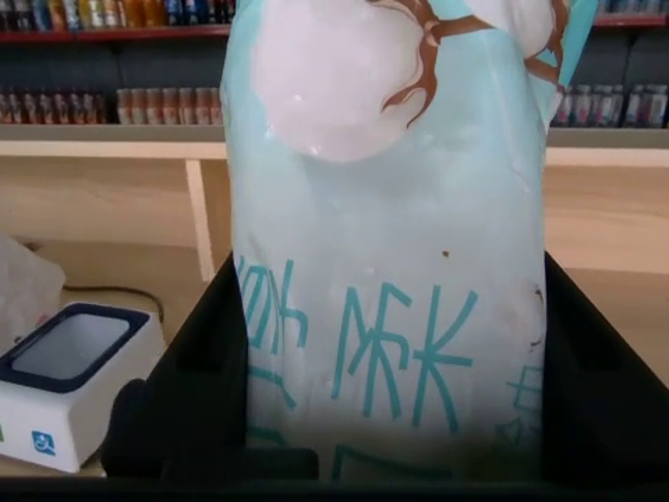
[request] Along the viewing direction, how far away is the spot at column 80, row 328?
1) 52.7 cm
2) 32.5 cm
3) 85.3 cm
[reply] 2
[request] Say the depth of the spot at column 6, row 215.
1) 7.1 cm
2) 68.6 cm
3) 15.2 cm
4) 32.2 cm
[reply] 2
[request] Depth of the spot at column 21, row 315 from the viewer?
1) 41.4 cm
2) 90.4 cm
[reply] 1
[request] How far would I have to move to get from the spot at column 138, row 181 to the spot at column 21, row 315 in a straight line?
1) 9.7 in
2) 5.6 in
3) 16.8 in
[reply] 1
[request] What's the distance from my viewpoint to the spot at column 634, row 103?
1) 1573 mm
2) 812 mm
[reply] 1
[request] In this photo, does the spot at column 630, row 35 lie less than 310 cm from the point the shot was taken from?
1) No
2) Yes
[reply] 2
